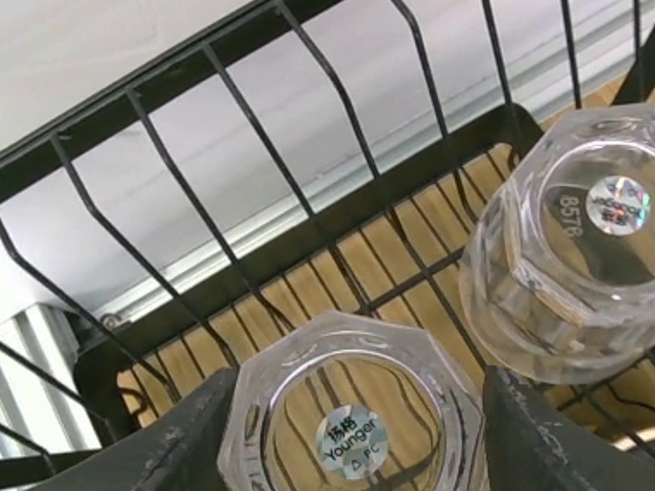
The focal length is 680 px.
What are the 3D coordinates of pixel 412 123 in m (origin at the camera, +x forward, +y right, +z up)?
(0.467, 0.059, 0.083)

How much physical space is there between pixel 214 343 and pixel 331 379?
0.28 m

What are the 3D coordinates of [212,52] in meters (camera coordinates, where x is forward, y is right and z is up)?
(0.177, -0.029, 0.048)

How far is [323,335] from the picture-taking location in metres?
0.14

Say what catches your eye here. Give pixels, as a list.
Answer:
- clear eight-sided glass tumbler (352, 443)

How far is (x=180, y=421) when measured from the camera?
111mm

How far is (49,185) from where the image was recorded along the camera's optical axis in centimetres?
34.7

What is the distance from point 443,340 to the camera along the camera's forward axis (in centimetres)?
39.5

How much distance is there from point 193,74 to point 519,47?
0.33 m

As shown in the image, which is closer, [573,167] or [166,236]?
[573,167]

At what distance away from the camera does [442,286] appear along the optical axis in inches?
15.80

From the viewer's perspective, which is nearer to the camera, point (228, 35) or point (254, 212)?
point (228, 35)

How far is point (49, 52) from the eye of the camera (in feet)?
0.90

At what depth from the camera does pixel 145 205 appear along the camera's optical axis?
0.41m

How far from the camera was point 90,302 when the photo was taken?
47.7 cm

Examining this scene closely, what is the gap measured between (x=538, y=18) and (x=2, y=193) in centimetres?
36.1

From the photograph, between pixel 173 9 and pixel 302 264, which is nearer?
pixel 173 9

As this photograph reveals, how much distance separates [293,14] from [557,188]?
0.286 feet
